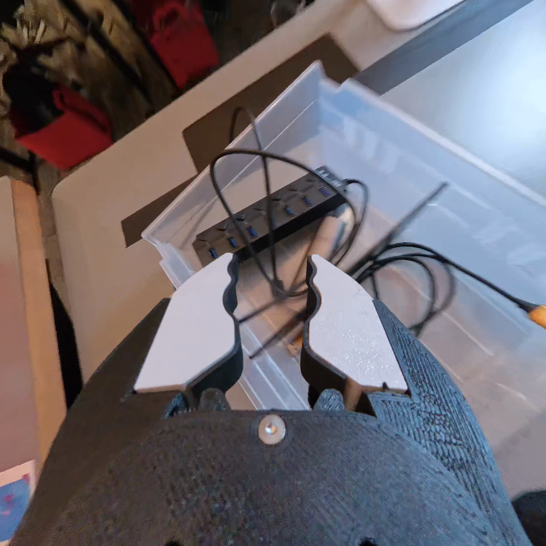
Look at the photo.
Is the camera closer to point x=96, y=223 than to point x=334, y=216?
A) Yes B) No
B
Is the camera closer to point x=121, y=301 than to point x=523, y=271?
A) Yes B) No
B
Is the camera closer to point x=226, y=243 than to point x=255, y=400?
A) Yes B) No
B
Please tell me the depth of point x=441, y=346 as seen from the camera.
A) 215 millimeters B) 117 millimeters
A
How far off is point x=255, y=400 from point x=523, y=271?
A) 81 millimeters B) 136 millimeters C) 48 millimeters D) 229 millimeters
D
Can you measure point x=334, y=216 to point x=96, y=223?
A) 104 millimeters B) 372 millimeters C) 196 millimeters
B
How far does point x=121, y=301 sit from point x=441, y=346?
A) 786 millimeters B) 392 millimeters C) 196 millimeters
B
